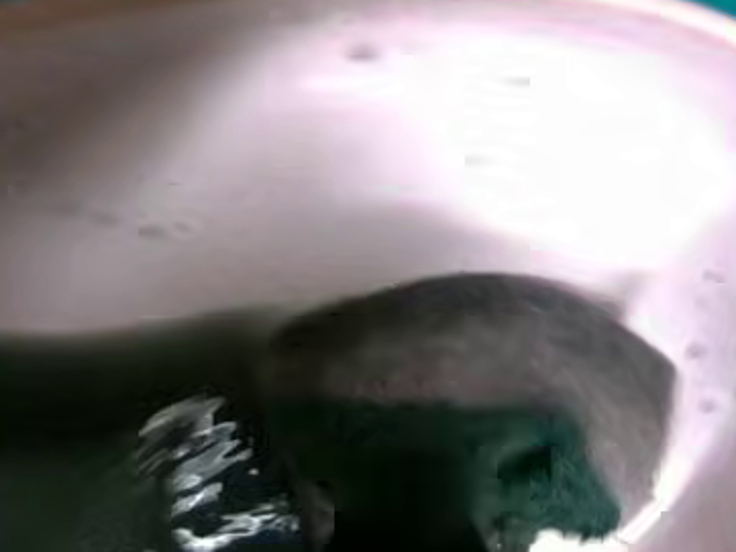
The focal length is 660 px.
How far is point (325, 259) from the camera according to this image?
0.072 meters

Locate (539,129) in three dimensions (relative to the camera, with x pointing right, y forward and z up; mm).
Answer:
(18, 69, 15)

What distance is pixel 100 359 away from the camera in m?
0.072

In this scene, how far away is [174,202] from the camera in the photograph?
0.205ft

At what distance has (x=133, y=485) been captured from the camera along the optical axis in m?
0.085

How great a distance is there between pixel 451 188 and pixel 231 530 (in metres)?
0.062

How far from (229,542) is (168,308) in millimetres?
47

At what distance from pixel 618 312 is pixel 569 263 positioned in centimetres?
1.6

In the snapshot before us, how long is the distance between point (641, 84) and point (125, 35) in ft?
0.161

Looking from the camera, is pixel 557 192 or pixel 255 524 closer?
pixel 557 192

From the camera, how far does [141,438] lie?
0.080 meters

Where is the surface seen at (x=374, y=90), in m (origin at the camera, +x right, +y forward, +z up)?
(0.001, 0.061, 0.017)

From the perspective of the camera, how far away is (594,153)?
0.073 metres

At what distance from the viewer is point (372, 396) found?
81 millimetres

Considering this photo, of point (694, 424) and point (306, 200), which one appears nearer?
point (306, 200)

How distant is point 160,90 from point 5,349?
0.103 ft

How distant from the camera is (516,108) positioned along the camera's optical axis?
0.066m

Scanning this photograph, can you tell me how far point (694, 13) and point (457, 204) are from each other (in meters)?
0.031

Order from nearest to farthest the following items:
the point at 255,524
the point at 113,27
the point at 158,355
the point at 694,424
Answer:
the point at 113,27
the point at 158,355
the point at 255,524
the point at 694,424

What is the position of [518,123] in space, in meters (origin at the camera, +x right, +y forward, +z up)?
(0.016, 0.068, 0.016)

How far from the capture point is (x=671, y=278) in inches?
3.65

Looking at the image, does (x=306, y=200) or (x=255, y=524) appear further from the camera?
(x=255, y=524)

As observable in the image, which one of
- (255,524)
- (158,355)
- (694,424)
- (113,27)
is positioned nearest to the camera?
(113,27)
